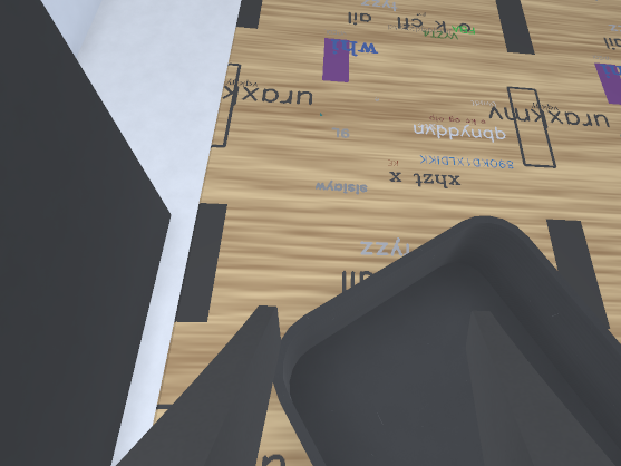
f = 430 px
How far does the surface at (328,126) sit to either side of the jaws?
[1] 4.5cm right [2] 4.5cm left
2
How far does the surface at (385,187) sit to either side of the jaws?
0.5cm right
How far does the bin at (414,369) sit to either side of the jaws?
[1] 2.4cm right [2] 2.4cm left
1
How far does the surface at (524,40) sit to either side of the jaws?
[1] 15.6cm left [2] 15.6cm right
2
